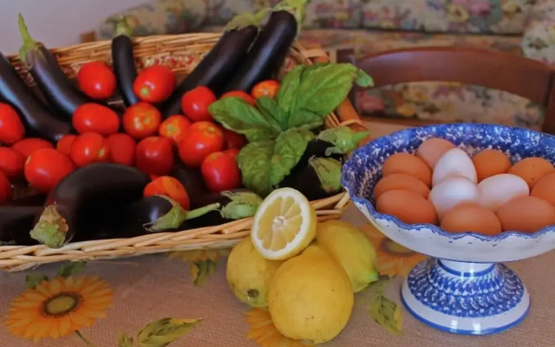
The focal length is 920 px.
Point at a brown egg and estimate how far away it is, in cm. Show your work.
Position in the image: (471, 219)
Edges: (443, 217), (500, 223)
Size in the image = √((500 − 443)² + (223 − 217)²) = 57 px
Physical size ≈ 5.0 cm
Distance from the camera = focal length × physical size ÷ size in the image = 920 × 5.0 ÷ 57 = 80.7 cm
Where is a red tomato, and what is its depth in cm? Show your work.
Position in the image: (47, 168)
Edges: (25, 178), (69, 159)
Size in the image = √((69 − 25)² + (178 − 159)²) = 48 px
Physical size ≈ 5.3 cm
Distance from the camera = focal length × physical size ÷ size in the image = 920 × 5.3 ÷ 48 = 101.6 cm
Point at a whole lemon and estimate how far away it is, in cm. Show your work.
Position in the image: (310, 297)
Edges: (308, 343), (314, 244)
Size in the image = √((314 − 308)² + (343 − 244)²) = 99 px
Physical size ≈ 8.9 cm
Distance from the camera = focal length × physical size ÷ size in the image = 920 × 8.9 ÷ 99 = 82.7 cm
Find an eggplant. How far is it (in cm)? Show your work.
Position in the image: (87, 201)
Edges: (31, 237), (137, 169)
Size in the image = √((137 − 31)² + (237 − 169)²) = 126 px
Physical size ≈ 12.9 cm
Distance from the camera = focal length × physical size ÷ size in the image = 920 × 12.9 ÷ 126 = 94.2 cm
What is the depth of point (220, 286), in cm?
95.5
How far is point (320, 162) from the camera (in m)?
1.005
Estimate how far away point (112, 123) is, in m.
1.198
